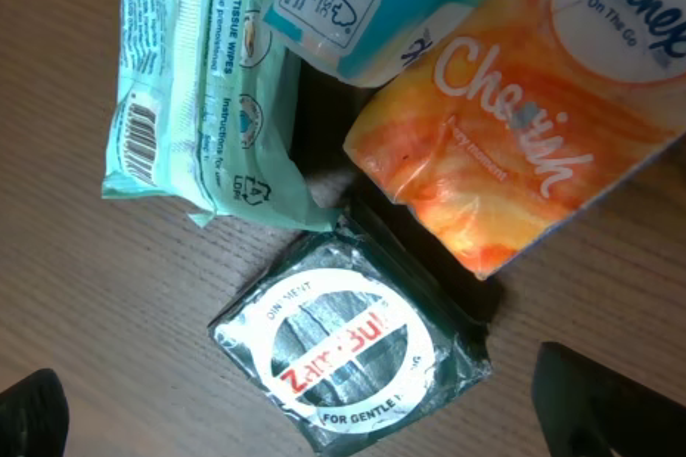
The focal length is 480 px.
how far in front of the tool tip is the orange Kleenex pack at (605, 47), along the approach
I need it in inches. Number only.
1.2
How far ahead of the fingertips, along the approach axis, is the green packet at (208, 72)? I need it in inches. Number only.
1.8
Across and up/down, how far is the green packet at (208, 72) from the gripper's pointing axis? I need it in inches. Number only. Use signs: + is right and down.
(-0.7, -2.2)
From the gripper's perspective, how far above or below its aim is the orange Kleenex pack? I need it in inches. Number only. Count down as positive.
-2.5
